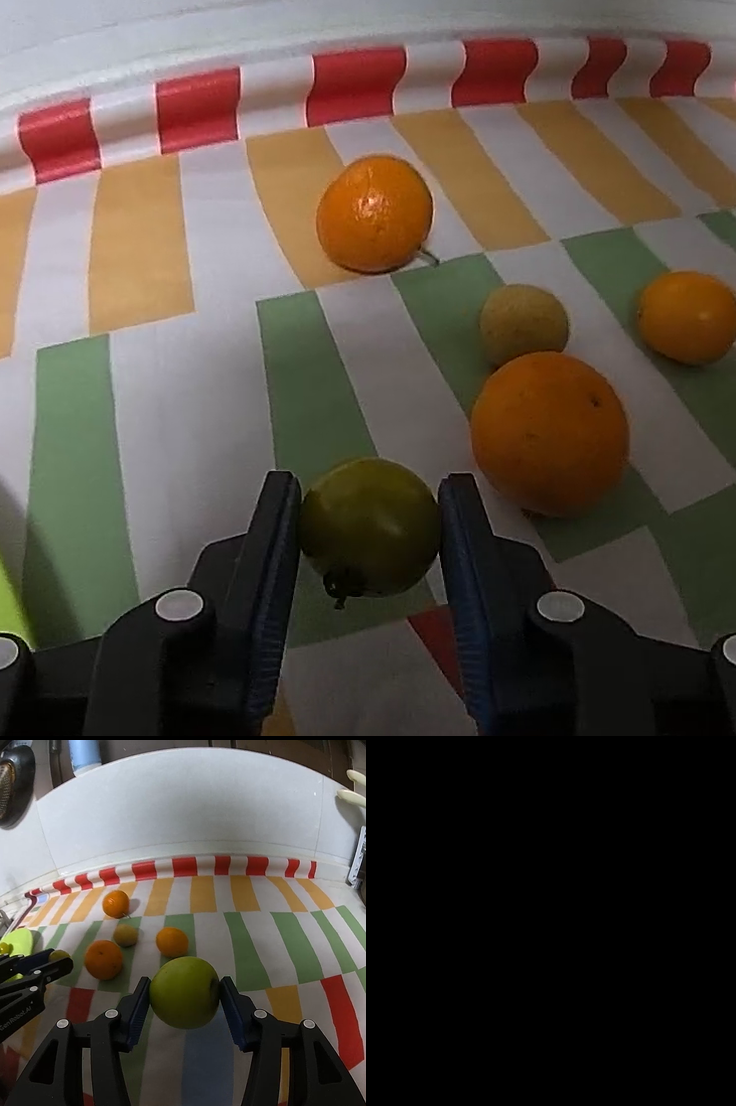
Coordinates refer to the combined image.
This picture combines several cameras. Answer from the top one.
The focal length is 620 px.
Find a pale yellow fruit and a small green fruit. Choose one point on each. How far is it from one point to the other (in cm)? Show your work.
Pale yellow fruit: pixel (525, 322), depth ≈ 17.7 cm
Small green fruit: pixel (368, 529), depth ≈ 11.0 cm
Difference across the image ≈ 6.0 cm
Depth difference = 17.7 − 11.0 = 6.7 cm
Distance = √(difference across the image² + depth difference²) = √(6.0² + 6.7²) = 9.0 cm
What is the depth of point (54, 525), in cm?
14.9
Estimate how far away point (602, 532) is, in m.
0.151
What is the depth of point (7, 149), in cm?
23.5
